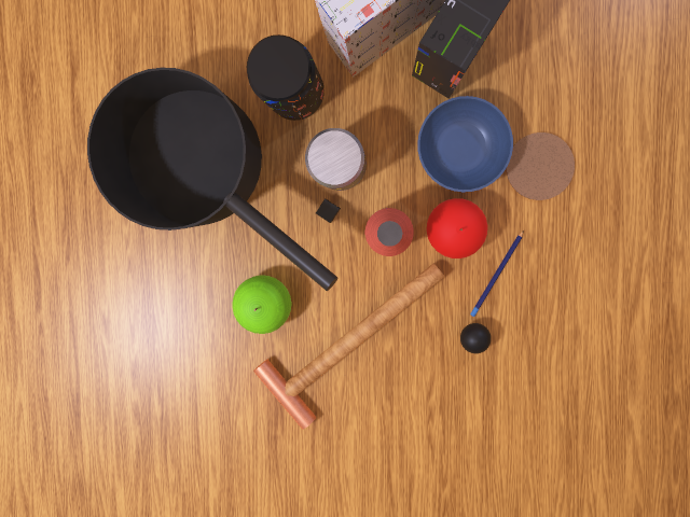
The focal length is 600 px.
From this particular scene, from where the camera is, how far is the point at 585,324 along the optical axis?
2.779ft

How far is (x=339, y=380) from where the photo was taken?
2.871 ft

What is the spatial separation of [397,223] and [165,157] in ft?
1.20

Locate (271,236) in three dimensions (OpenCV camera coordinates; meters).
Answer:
(-0.090, -0.027, 0.734)

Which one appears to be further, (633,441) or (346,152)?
(633,441)

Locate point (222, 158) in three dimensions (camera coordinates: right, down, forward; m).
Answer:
(-0.174, -0.142, 0.854)

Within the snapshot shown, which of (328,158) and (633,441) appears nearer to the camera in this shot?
(328,158)

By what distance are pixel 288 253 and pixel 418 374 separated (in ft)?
0.93

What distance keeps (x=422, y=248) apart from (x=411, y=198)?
7.2cm

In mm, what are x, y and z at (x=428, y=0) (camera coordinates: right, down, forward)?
(102, -315, 728)

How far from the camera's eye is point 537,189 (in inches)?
32.74

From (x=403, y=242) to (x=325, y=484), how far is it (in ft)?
1.31

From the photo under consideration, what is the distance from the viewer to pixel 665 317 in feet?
2.75

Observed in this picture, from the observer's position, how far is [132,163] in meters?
0.86

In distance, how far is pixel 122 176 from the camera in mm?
832

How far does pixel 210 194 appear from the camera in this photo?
0.86 meters

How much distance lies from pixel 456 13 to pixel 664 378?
58.3 centimetres

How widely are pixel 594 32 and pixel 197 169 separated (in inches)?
22.90

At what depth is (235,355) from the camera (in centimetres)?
88.1

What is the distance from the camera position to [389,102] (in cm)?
83.8
